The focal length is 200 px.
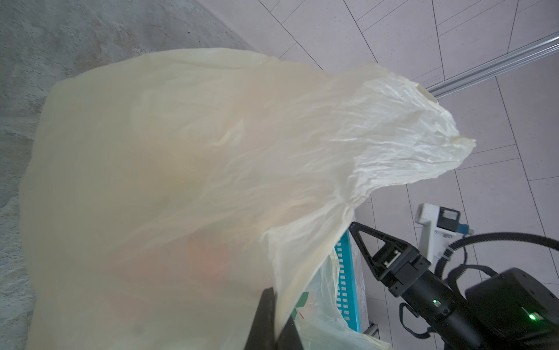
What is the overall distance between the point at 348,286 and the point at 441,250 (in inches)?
6.89

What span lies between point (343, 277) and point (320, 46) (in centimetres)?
52.3

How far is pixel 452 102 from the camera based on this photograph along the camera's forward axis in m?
0.684

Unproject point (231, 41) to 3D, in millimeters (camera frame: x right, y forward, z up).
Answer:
(-90, 417, 280)

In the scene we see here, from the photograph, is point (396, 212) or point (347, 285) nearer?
point (347, 285)

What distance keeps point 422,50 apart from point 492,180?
0.428 m

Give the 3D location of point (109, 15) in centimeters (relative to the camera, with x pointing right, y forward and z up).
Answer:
(-21.6, 25.9, 20.6)

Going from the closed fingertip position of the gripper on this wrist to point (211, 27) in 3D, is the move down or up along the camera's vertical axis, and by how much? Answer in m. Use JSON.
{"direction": "up", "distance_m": 0.334}

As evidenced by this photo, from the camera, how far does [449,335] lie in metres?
0.252

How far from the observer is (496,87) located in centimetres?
61.8

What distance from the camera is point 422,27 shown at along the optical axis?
47.3 cm

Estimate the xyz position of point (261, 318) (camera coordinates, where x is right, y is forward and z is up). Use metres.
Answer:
(-0.004, 0.072, -0.047)

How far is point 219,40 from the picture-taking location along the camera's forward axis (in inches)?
15.49

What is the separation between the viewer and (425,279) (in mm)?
265

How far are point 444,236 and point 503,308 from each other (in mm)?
89

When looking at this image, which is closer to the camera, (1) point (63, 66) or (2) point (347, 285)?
(1) point (63, 66)

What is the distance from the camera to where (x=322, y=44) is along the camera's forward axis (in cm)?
50.0

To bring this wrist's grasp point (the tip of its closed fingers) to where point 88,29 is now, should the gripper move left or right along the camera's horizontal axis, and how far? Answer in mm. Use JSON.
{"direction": "left", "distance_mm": 225}

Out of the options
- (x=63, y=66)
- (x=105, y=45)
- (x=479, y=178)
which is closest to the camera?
(x=63, y=66)

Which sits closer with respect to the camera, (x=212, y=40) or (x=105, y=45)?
(x=105, y=45)

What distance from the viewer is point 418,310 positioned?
0.269m

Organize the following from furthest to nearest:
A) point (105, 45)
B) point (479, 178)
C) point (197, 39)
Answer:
1. point (479, 178)
2. point (197, 39)
3. point (105, 45)

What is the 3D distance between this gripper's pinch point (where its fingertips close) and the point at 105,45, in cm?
33.8

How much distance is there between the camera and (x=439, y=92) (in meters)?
0.674

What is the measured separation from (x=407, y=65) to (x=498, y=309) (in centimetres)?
59.6

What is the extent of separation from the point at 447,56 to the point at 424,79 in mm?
81

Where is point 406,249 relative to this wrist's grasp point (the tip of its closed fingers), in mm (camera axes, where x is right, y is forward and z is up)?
(186, 177, -37)
